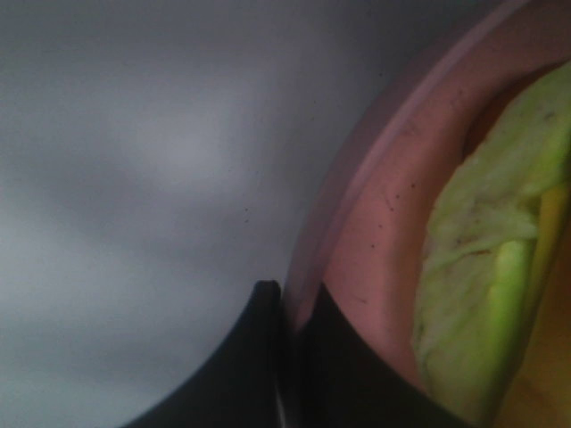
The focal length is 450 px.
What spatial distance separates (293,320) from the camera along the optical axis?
0.324 feet

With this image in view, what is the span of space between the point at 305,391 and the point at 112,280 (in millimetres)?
140

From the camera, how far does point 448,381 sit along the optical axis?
0.124 metres

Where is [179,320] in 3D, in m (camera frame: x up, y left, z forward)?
(-0.062, 0.052, 0.223)

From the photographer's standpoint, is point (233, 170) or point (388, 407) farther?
point (233, 170)

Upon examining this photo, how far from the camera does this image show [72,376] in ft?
0.686

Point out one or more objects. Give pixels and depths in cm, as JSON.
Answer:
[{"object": "pink plate", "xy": [375, 204], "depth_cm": 12.2}]

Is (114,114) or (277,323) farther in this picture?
(114,114)

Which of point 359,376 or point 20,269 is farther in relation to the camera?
point 20,269

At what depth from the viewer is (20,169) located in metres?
0.178

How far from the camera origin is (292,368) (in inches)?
3.82

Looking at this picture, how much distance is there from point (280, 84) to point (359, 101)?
4.4cm

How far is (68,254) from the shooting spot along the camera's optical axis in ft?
0.634

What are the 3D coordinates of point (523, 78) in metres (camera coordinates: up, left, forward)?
(0.032, -0.064, 0.120)

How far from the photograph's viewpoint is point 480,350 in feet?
0.391

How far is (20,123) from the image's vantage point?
0.568 feet

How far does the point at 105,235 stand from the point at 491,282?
0.508ft
